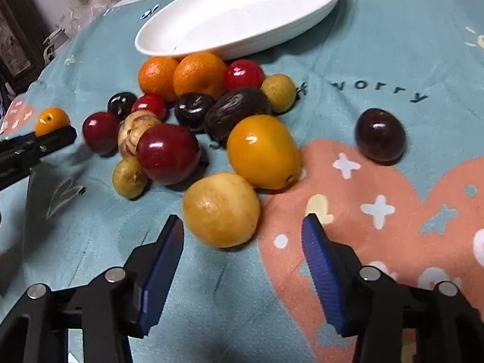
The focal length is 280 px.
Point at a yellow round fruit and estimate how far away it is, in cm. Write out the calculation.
Location: (222, 209)
Edge pixels: (210, 175), (233, 246)
Span in pixels = √((233 − 210)² + (246 − 175)²) = 75 px
Actual span ≈ 3.7 cm
Depth = focal length × actual span ÷ span in pixels = 280 × 3.7 ÷ 75 = 13.8 cm
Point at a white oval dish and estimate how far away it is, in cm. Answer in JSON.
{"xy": [241, 11], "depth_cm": 33.3}
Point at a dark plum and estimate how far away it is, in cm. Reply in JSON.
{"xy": [380, 136], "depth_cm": 13.3}
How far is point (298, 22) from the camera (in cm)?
21.1
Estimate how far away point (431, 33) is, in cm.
17.6
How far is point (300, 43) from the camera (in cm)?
24.0
